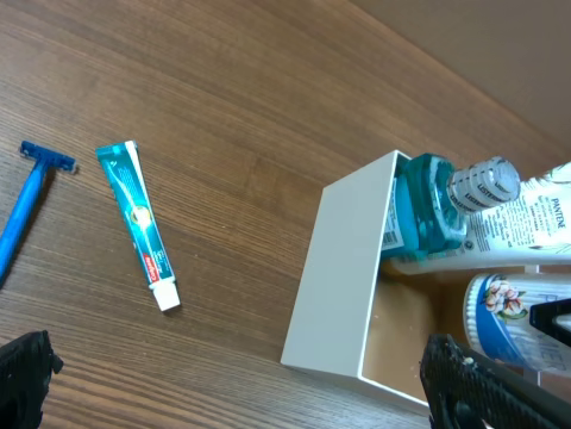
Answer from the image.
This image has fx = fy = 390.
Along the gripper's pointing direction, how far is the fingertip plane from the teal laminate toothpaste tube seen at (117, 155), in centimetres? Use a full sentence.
Looking down the gripper's axis, the fingertips are behind the teal laminate toothpaste tube seen at (117, 155) by 23.7 centimetres.
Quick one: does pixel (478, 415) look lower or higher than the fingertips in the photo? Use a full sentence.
In the photo, pixel (478, 415) appears lower than the fingertips.
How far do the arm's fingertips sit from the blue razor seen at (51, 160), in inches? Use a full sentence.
Measured from the fingertips, the blue razor seen at (51, 160) is 10.2 inches away.
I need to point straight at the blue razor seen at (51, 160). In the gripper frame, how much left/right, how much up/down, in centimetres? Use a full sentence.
In the gripper's frame, pointing the fingers straight at the blue razor seen at (51, 160) calls for a shift of 14.4 centimetres left and 2.0 centimetres down.
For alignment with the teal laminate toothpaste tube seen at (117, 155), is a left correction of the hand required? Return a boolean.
true
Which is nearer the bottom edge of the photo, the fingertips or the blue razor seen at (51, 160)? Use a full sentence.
The fingertips are nearer the bottom of the photo than the blue razor seen at (51, 160).
